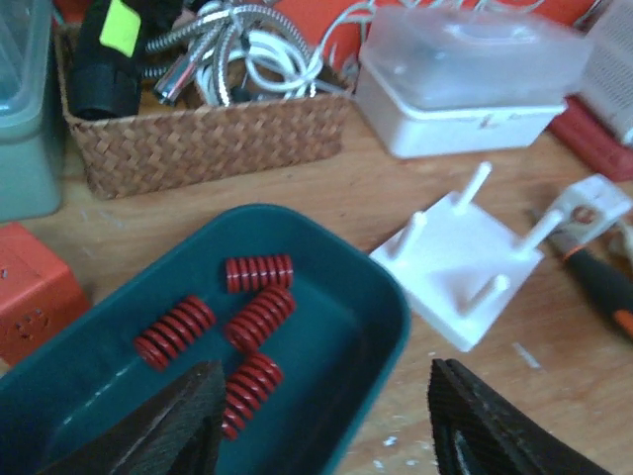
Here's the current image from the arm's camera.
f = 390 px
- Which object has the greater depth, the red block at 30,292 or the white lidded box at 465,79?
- the white lidded box
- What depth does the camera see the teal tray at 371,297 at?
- 30.2 centimeters
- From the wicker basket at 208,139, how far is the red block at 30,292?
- 18.8 centimeters
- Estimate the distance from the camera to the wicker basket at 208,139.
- 35.2 centimeters
